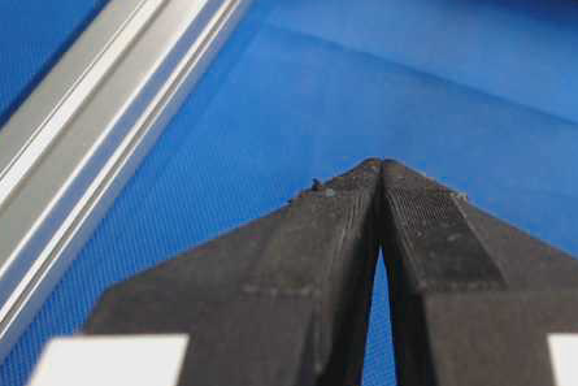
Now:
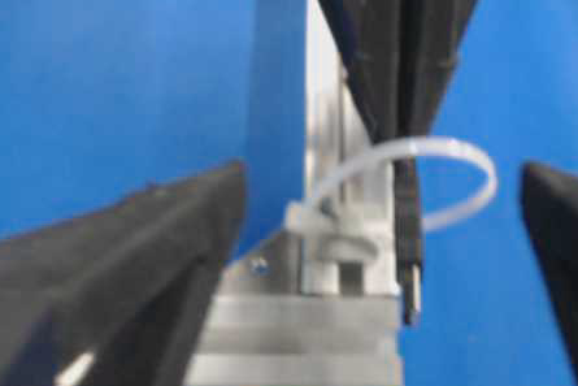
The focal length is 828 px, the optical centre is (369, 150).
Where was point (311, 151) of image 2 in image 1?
out of view
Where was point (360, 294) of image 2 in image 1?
out of view
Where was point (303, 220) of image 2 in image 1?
out of view
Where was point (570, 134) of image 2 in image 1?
out of view
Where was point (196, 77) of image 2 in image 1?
out of view
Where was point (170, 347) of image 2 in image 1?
on the gripper
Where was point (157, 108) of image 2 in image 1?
out of view
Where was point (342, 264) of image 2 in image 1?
out of view
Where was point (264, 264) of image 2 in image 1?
out of view
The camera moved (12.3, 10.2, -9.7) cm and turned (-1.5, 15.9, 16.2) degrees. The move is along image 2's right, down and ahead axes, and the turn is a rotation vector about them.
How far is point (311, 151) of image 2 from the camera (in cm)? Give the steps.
Same point in image 1: out of view, so can't triangulate
Depth by eye ≈ 28.6 cm
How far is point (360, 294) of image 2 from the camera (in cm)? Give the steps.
Same point in image 1: out of view, so can't triangulate
Depth by eye ≈ 24.8 cm
